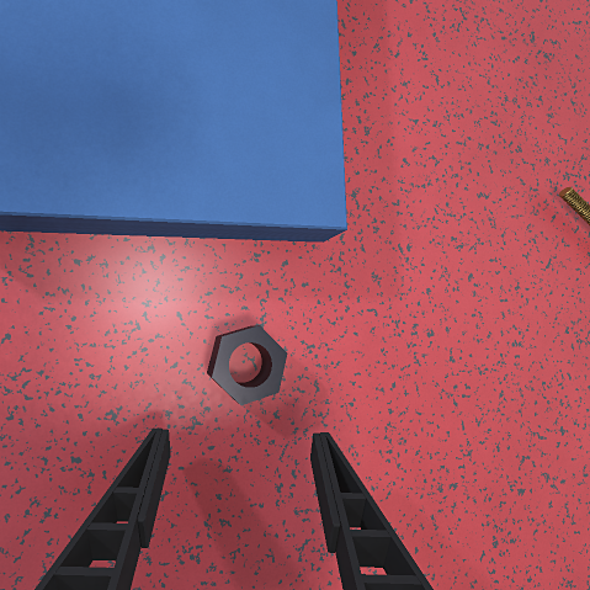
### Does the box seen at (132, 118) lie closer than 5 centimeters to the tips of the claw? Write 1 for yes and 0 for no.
0

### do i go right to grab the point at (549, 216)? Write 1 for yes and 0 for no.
1

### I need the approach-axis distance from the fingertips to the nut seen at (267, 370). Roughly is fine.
2 centimeters

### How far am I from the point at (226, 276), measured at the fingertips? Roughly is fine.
6 centimeters

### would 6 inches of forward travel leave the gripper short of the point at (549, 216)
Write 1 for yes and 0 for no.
0

